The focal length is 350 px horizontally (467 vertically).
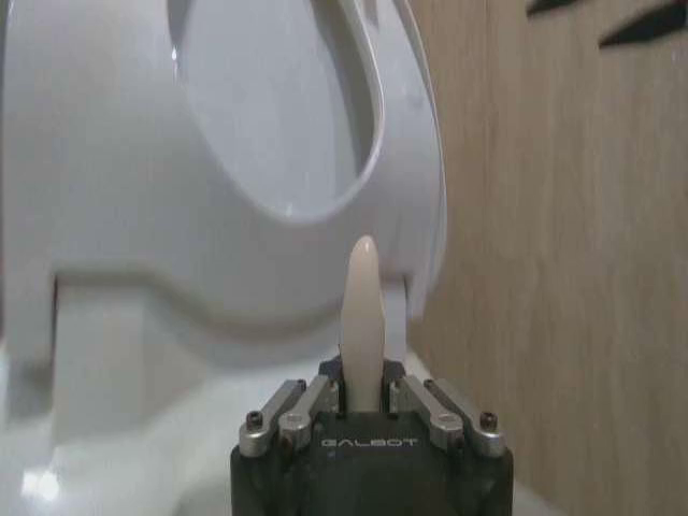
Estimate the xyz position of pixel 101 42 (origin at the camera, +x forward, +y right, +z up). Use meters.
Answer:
(0.193, -0.136, 0.092)

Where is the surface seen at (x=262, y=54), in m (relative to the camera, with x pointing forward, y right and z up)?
(0.362, -0.087, 0.163)

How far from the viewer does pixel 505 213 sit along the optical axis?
0.668 metres

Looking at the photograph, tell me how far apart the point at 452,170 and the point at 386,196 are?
19.11 inches

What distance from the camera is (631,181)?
1.670ft

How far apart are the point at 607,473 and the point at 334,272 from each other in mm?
497

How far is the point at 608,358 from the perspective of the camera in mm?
521

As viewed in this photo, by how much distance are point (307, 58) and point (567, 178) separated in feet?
1.507

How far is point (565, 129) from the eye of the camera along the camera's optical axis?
23.12 inches

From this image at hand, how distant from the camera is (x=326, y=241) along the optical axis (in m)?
0.319

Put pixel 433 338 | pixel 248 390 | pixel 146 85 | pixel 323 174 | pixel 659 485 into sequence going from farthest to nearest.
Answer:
pixel 433 338 > pixel 659 485 > pixel 323 174 > pixel 248 390 > pixel 146 85

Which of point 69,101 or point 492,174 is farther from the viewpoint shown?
point 492,174

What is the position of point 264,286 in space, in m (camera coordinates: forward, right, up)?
(0.298, -0.069, -0.015)

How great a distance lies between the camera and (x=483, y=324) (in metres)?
0.697

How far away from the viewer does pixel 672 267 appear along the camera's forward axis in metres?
0.468

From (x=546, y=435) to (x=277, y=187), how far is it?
21.63 inches

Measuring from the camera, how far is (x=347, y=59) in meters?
0.405

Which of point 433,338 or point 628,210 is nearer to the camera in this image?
point 628,210

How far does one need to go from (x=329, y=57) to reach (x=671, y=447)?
585 mm

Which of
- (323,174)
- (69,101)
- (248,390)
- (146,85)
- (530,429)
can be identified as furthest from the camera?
(530,429)

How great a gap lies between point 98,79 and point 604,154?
644 mm

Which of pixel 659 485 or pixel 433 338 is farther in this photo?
pixel 433 338

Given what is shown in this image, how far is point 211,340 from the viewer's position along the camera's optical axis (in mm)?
284
